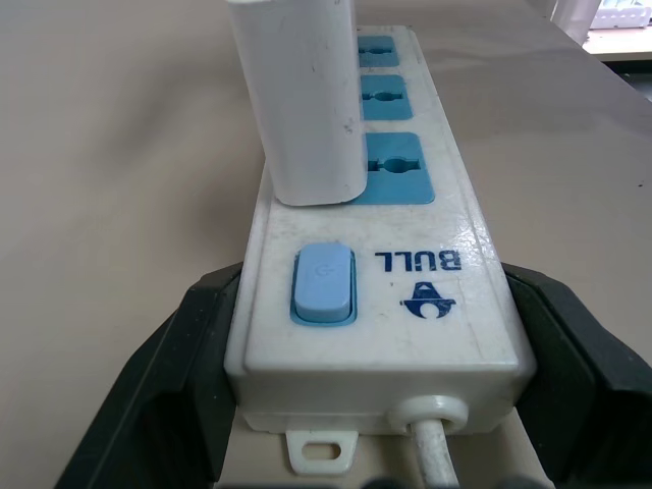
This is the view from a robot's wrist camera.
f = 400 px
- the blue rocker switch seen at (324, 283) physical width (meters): 0.013
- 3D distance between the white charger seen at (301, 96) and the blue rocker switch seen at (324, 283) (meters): 0.038
